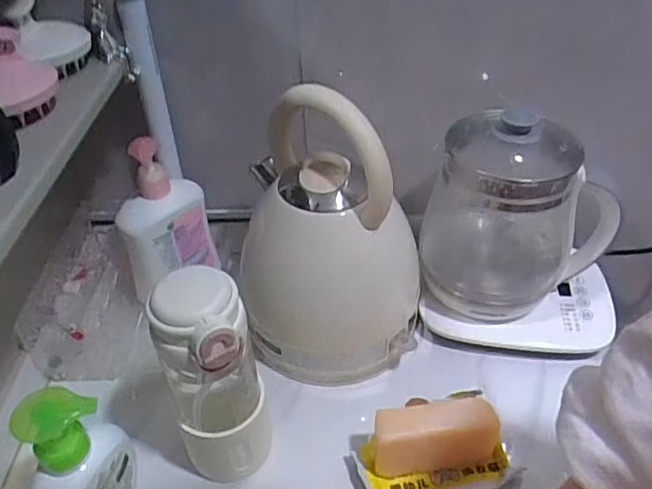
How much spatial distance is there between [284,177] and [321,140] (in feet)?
0.636

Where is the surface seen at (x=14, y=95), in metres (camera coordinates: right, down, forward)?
(-0.242, -0.116, 0.443)

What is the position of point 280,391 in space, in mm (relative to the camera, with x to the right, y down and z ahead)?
(-45, 145, 562)

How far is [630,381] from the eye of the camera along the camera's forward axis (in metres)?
0.270

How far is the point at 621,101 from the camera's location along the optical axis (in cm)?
63.8

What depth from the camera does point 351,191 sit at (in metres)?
0.540

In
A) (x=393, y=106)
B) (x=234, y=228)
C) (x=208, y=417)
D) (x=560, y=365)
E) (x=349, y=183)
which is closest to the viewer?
(x=208, y=417)

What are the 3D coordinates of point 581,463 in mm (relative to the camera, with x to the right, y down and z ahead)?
(121, 104, 271)

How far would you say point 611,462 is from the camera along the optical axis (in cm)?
26.3

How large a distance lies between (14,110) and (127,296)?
0.901 ft

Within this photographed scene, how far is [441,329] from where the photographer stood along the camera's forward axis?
2.025 ft

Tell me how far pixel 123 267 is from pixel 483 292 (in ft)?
1.285

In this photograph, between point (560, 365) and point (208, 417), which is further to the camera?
point (560, 365)

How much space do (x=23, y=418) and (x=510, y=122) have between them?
463 millimetres

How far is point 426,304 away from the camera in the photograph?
2.052 ft

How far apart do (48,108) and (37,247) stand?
192 millimetres

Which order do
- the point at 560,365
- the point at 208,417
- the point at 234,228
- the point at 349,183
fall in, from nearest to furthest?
the point at 208,417
the point at 349,183
the point at 560,365
the point at 234,228

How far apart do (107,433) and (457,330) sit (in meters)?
0.358

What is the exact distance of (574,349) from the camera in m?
0.596

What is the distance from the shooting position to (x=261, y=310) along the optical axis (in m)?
0.561

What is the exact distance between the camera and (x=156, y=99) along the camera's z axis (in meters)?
0.583

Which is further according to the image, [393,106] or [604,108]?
[393,106]

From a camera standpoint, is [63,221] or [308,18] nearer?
[308,18]
